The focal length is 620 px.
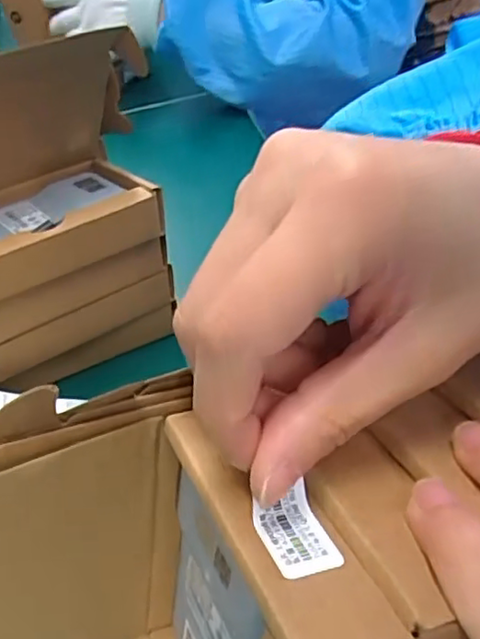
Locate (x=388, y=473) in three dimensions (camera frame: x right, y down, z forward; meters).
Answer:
(0.036, 0.041, 0.169)

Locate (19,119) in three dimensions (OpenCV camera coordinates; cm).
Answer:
(-11.9, -10.4, 31.9)

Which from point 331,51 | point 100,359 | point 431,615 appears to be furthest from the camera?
point 331,51

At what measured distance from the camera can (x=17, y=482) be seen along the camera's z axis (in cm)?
15.6

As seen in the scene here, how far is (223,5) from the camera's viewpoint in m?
0.609

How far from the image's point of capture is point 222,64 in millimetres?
629

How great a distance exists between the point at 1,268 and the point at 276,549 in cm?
21.2

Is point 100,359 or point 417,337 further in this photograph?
point 100,359

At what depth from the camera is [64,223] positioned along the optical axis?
0.313m

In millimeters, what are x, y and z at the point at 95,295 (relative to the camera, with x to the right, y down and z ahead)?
(-87, -12, 353)

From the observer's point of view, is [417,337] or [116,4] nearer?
[417,337]

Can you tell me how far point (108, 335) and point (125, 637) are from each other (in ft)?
0.615

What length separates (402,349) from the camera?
0.151 m

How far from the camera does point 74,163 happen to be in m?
0.382

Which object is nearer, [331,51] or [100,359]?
[100,359]

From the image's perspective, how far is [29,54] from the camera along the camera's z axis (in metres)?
0.284

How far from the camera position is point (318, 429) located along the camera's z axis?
0.482 ft

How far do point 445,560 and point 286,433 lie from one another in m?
0.044

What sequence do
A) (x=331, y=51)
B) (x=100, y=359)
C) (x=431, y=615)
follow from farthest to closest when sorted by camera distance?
(x=331, y=51), (x=100, y=359), (x=431, y=615)

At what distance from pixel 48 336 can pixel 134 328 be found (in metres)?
0.064

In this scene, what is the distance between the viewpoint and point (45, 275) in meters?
0.316

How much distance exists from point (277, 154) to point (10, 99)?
0.688 ft

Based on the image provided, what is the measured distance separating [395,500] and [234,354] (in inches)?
2.48
